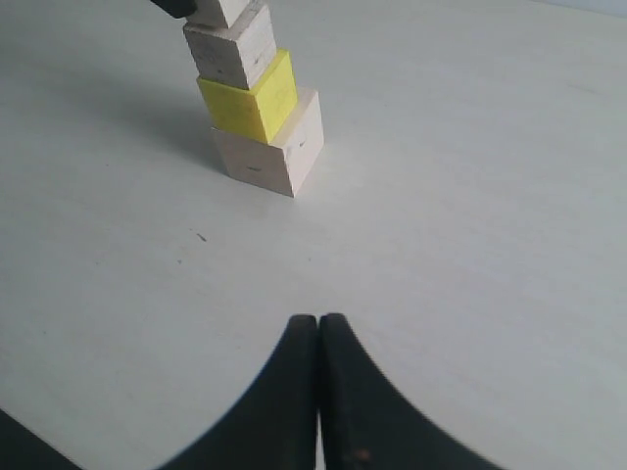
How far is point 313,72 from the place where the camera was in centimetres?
61.4

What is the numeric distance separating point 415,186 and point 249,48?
8.79 inches

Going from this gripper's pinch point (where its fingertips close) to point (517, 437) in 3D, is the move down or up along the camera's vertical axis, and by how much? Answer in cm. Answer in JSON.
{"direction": "down", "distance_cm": 13.2}

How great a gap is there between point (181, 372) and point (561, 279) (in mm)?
343

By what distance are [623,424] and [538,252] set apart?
0.492ft

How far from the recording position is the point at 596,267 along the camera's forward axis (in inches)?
16.93

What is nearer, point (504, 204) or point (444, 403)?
point (444, 403)

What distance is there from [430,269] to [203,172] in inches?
10.69

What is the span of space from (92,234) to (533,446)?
17.87 inches

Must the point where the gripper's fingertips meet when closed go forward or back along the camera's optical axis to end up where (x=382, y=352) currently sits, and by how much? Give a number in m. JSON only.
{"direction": "forward", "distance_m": 0.292}

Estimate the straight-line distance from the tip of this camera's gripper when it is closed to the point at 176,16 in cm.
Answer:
31.6

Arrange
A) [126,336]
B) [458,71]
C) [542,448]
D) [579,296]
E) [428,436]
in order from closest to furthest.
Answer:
1. [428,436]
2. [542,448]
3. [579,296]
4. [126,336]
5. [458,71]

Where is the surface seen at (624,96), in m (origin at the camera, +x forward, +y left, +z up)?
(0.530, -0.341, 0.131)

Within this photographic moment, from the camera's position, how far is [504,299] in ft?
1.392

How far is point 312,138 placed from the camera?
505 millimetres

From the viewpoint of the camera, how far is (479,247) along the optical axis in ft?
1.491

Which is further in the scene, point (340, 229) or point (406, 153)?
point (406, 153)

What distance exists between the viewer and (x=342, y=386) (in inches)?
3.29

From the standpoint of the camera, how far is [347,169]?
52.3cm

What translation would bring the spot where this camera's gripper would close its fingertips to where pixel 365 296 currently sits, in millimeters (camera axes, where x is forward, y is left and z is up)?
(321, -48, -40)

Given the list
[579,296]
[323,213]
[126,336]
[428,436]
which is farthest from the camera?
[323,213]

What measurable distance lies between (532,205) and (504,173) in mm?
44

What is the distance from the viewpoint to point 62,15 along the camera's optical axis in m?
0.755

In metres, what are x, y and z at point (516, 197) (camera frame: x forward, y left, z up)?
(0.478, -0.202, 0.019)

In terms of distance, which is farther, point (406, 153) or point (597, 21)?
point (597, 21)

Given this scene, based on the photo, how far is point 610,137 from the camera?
1.652 ft

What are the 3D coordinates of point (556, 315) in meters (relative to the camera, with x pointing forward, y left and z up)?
(0.412, -0.207, -0.084)
